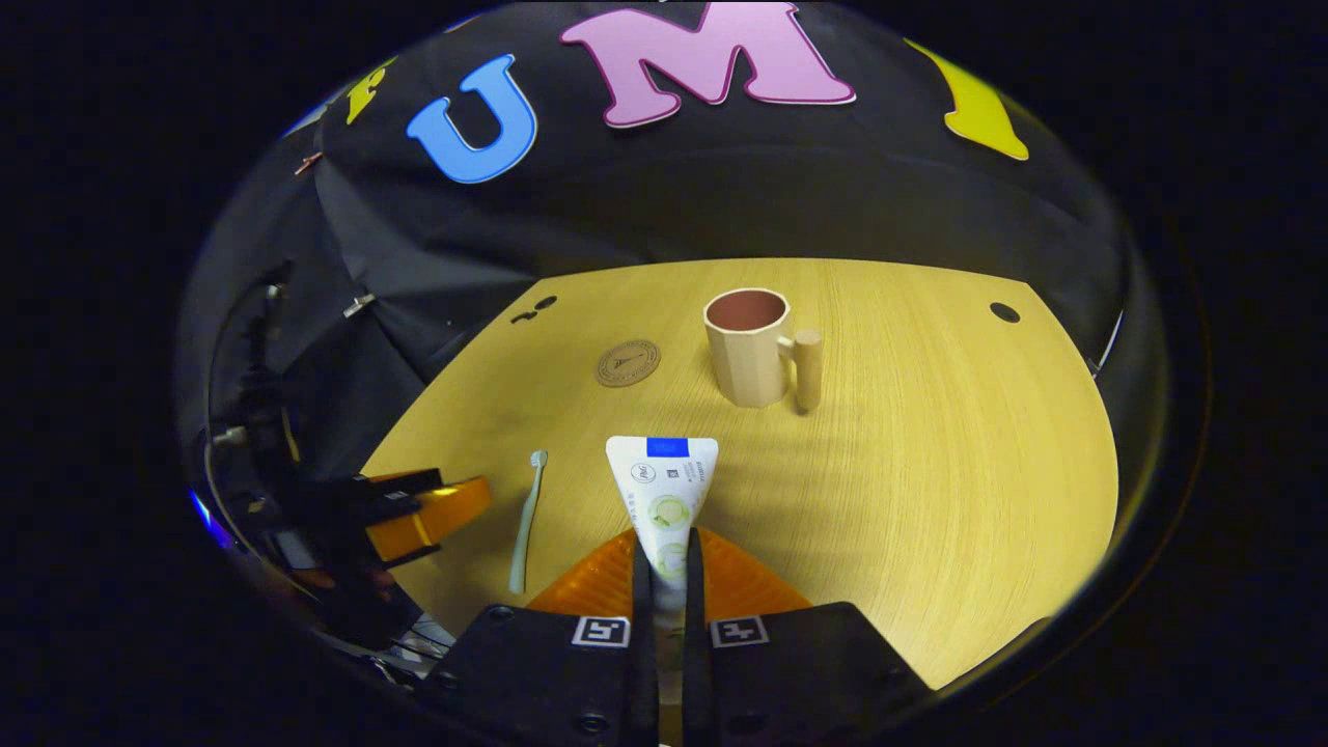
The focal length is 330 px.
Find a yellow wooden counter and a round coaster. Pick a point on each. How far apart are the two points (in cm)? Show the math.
Yellow wooden counter: pixel (934, 498), depth: about 18.6 cm
Round coaster: pixel (628, 363), depth: about 43.4 cm
Offset across the image: about 29.5 cm
Depth offset = 43.4 - 18.6 = 24.8 cm
Total distance = sqrt(offset across the image^2 + depth offset^2) = sqrt(29.5^2 + 24.8^2) = 38.5 cm
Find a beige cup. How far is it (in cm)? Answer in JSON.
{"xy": [749, 348], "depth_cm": 26.5}
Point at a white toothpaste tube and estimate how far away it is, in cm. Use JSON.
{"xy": [662, 488], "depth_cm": 13.7}
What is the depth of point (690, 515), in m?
0.129
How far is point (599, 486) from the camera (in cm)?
30.2
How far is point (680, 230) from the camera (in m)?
0.551
